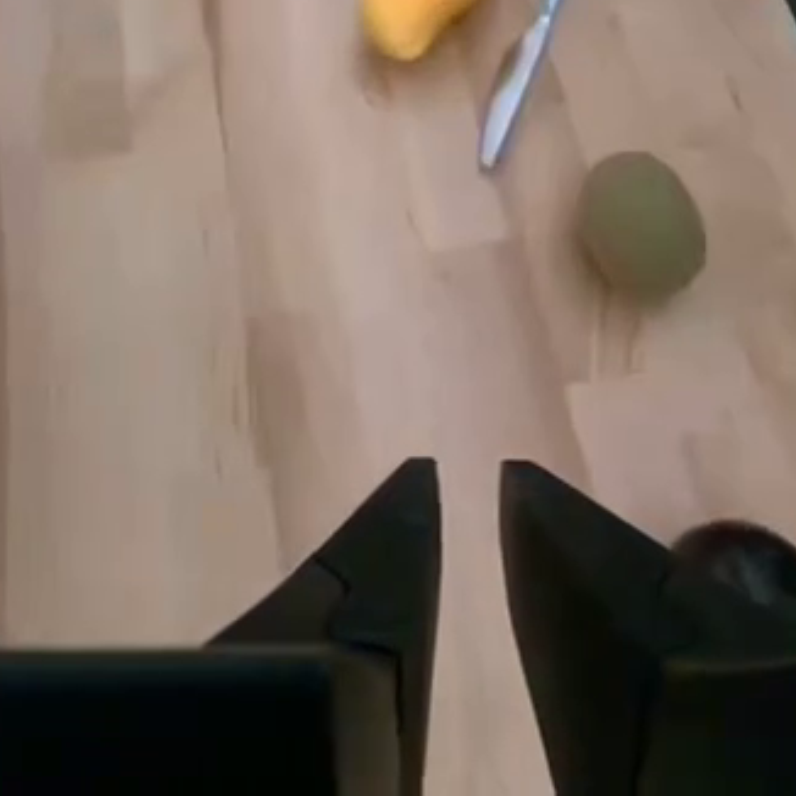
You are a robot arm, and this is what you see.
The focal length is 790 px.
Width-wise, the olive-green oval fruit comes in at 5.1 cm.
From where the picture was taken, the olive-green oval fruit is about 35.4 cm away.
